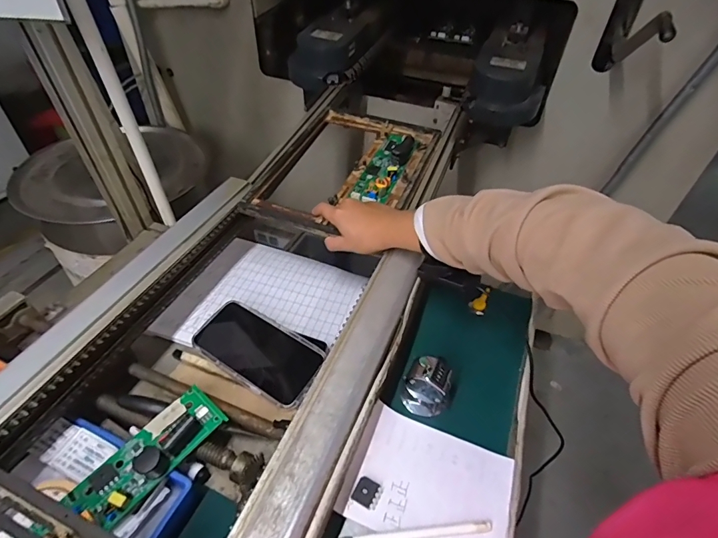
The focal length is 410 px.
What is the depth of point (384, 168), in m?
0.617
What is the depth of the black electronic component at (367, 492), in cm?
35.7
